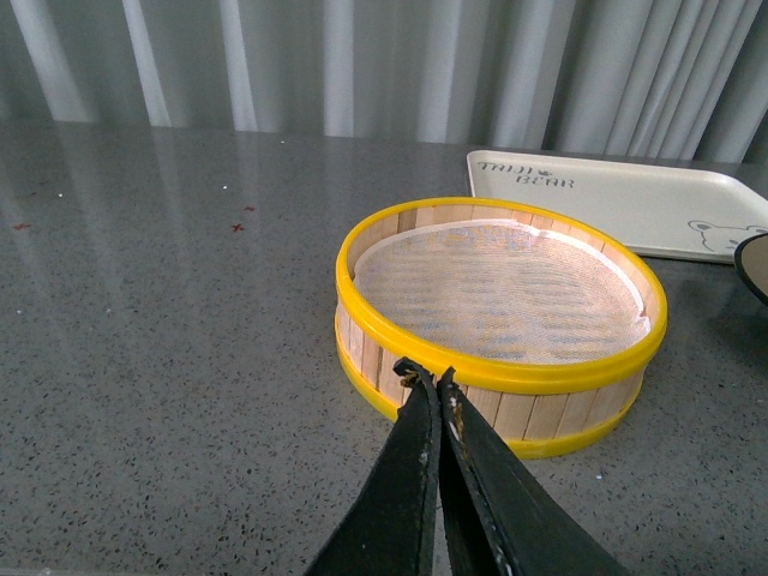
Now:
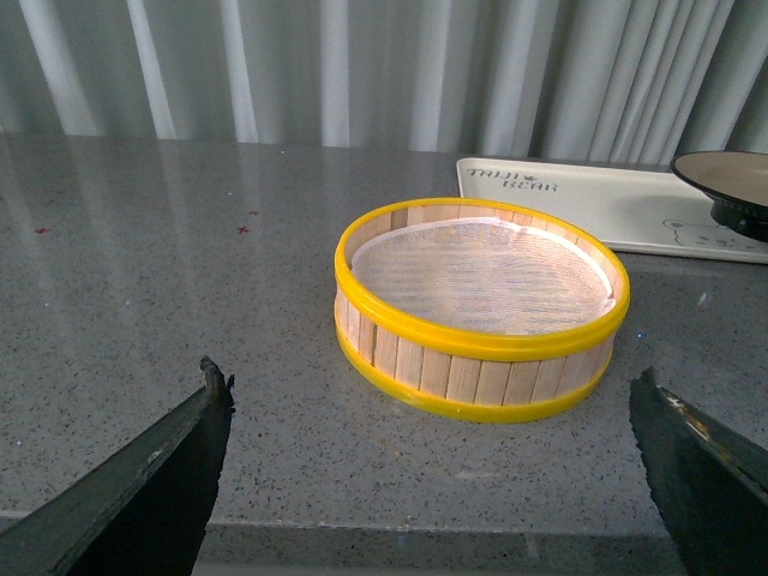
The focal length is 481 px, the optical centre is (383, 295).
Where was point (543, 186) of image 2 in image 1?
[558, 182]
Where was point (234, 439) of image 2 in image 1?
[220, 476]
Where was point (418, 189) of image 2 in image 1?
[425, 183]
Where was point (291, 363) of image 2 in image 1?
[285, 383]
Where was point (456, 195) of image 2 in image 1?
[467, 192]
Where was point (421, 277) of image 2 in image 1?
[431, 287]
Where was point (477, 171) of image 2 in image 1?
[488, 164]
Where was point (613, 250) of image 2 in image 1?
[640, 256]
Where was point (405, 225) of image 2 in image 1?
[413, 226]
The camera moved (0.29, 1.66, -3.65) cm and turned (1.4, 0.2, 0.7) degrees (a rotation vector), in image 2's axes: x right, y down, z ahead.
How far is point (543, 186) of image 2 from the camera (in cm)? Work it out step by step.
Same point in image 1: (558, 182)
Lens distortion: small
Without the rotation = (558, 182) rotated by (-1.4, -0.2, -0.7) degrees = (554, 192)
Parallax in x = 554 − 543 = 11 px
Pixels from centre = 554 − 383 = 171 px
Depth = (focal length × move right − pixels from centre × move ahead) ÷ parallax = (481 × 0.29 − 171 × (-3.65)) ÷ 11 = (139.49 − (-624.15)) ÷ 11 = 763.64 ÷ 11 = 69.4 cm
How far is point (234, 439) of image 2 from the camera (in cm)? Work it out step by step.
Same point in image 1: (220, 476)
Lens distortion: small
Without the rotation = (220, 476) rotated by (-1.4, -0.2, -0.7) degrees = (219, 492)
Parallax in y = 492 − 439 = 53 px
Pixels from centre = 492 − 295 = 197 px
Depth = (focal length × move down − pixels from centre × move ahead) ÷ parallax = (481 × 1.66 − 197 × (-3.65)) ÷ 53 = (798.46 − (-719.05)) ÷ 53 = 1517.51 ÷ 53 = 28.6 cm
